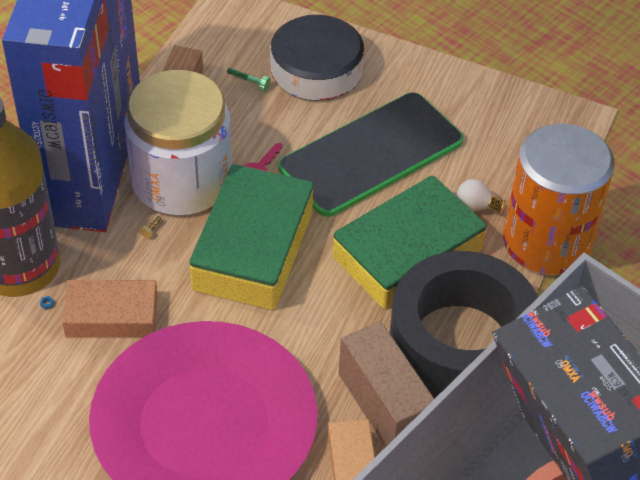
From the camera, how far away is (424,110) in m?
1.261

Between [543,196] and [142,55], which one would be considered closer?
[543,196]

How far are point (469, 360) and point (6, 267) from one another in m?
0.367

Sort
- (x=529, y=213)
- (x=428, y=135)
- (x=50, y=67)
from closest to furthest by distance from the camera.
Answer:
(x=50, y=67), (x=529, y=213), (x=428, y=135)

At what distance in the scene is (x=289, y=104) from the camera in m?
1.273

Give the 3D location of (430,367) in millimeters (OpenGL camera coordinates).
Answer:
(82, -95, -1049)

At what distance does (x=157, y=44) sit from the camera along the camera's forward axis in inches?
52.00

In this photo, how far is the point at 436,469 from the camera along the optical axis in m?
0.955

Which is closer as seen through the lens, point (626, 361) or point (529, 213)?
point (626, 361)

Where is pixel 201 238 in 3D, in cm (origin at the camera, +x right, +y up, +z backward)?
(-9.5, 0.1, -112.3)

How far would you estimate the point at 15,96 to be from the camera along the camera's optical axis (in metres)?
1.057

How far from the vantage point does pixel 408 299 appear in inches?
42.43

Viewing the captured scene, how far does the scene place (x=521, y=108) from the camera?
127.7 cm

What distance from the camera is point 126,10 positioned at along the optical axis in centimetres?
115.8

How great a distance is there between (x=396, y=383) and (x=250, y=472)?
12.4cm

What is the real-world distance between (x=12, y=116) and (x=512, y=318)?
0.487 metres

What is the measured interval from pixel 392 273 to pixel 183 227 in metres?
0.188
